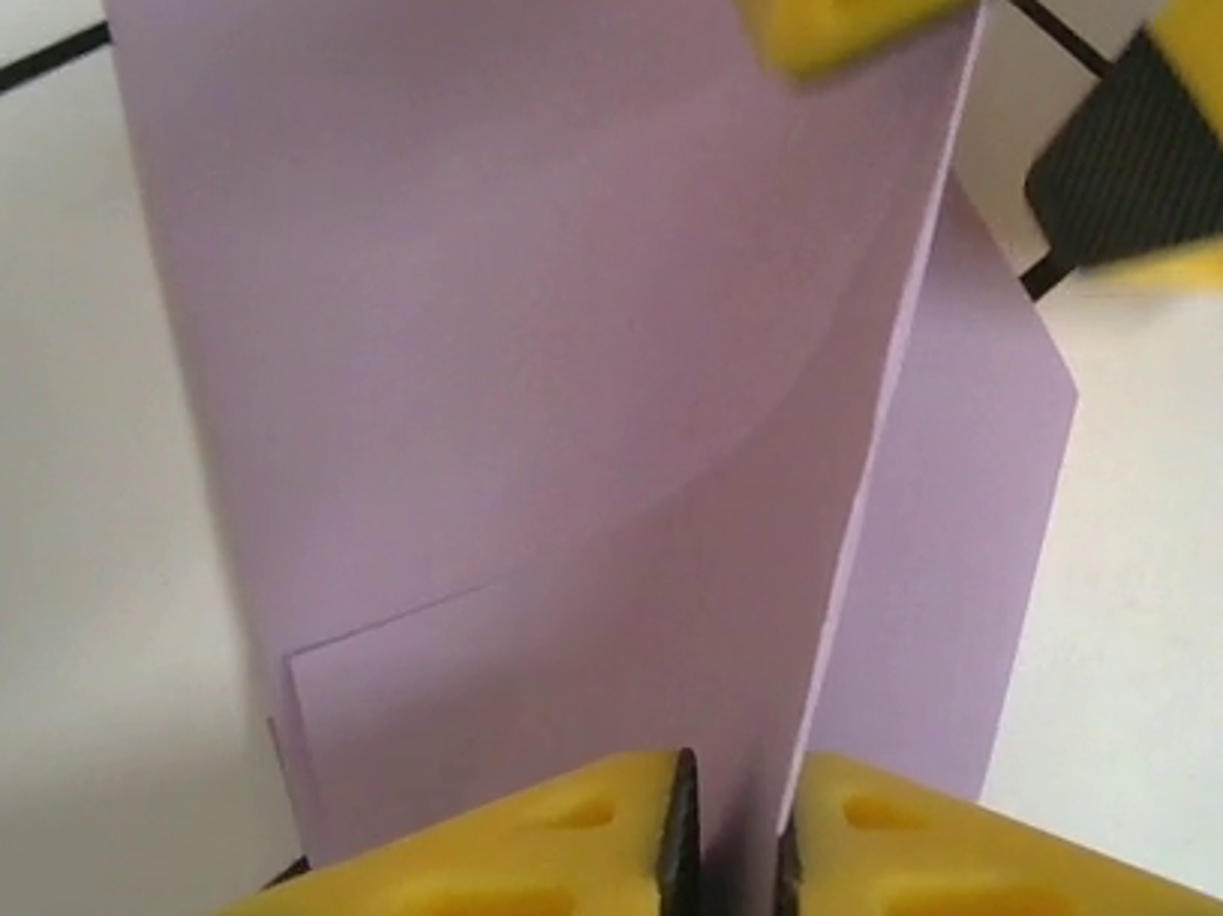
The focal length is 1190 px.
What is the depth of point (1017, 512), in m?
0.14
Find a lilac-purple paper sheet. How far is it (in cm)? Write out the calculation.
Position in the image: (632, 409)
Edge pixels: (224, 530), (1032, 318)
Apparent size = sqrt((1032 - 224)^2 + (530 - 318)^2) = 835 px
True size ≈ 9.9 cm
Depth = focal length * true size / apparent size = 1190 * 9.9 / 835 = 14.1 cm
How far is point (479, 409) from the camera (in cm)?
13.5
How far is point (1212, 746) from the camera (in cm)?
12.9
